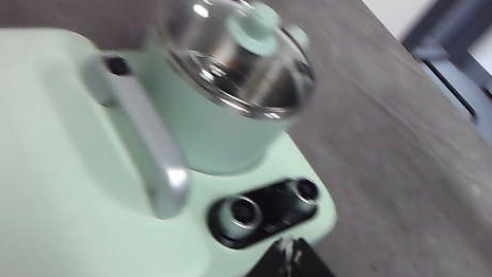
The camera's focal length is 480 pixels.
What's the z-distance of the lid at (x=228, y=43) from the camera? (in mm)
430
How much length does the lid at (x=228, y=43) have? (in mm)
155
